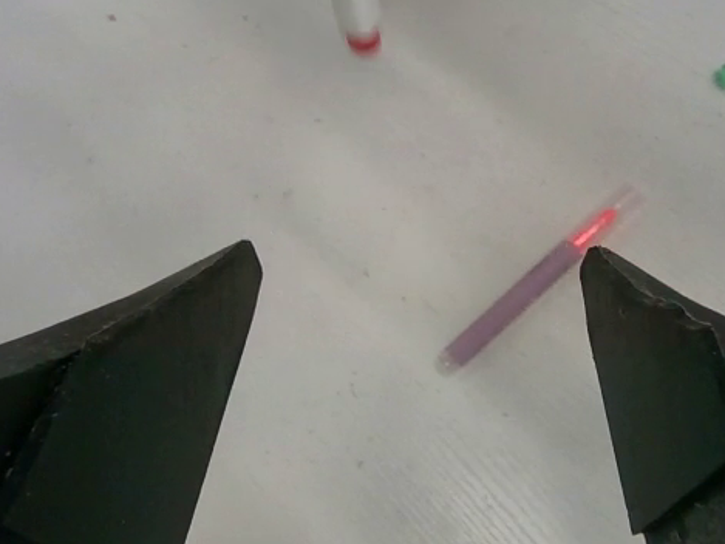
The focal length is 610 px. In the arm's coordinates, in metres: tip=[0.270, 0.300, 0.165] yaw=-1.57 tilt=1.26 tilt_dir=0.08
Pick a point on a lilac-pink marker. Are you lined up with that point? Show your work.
Lilac-pink marker: at (561, 258)
Going straight down, the gripper lands at: (504, 340)
Gap right in the picture ≈ 0.029 m
Gap up in the picture ≈ 0.035 m
Picture right, in the arm's axes = (cos(yaw), sin(yaw)) = (cos(-1.57), sin(-1.57)) = (0.001, -1.000)
Picture up, in the arm's axes = (-sin(yaw), cos(yaw)) = (1.000, 0.001)
Move = gap right · picture right + gap up · picture up = 0.029 · (0.001, -1.000) + 0.035 · (1.000, 0.001) = (0.035, -0.029) m
New position = tip + move = (0.270, 0.300) + (0.035, -0.029) = (0.305, 0.271) m
Distance to move = √(0.035² + (-0.029)²) = 0.045 m
Lined up (within 0.02 m)? 0.045 ≥ 0.02, so no
